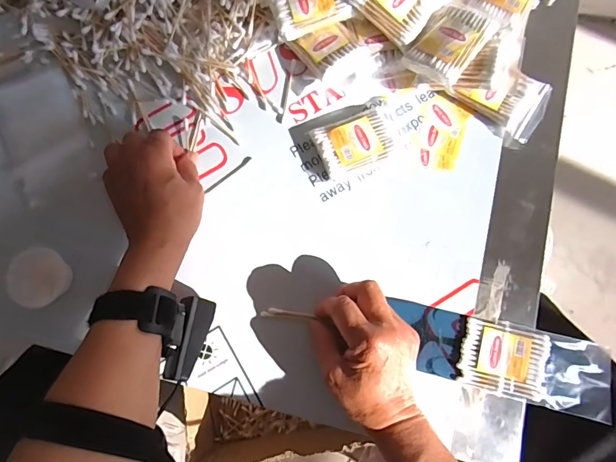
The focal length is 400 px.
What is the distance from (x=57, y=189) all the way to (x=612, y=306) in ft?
3.264

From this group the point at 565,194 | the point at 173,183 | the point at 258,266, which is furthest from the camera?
the point at 565,194

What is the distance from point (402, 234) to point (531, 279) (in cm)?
12.7

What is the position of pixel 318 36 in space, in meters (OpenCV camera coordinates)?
(0.011, -0.197, 0.409)

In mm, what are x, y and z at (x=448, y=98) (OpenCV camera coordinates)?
(146, -138, 421)

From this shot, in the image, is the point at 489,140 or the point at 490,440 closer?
the point at 490,440

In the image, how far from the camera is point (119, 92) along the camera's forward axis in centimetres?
41.7

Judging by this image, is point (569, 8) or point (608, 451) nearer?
point (608, 451)

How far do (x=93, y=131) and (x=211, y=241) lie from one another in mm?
172

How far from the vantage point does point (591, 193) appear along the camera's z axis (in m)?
0.863

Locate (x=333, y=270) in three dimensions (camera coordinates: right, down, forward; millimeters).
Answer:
(24, 38, 389)

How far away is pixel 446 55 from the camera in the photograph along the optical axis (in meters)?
0.379

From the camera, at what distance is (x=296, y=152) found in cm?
41.1

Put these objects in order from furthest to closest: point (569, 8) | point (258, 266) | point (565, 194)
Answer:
point (565, 194) → point (569, 8) → point (258, 266)

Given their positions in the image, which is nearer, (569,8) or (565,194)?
(569,8)

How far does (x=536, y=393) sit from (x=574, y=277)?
0.606 meters

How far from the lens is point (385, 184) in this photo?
0.405 metres

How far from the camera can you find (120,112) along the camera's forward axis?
41.6 centimetres

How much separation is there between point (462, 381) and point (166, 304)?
0.882 ft

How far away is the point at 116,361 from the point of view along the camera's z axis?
0.274m

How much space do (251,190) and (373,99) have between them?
0.159 m

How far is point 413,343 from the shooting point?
0.344 meters

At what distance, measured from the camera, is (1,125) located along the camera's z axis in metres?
0.411
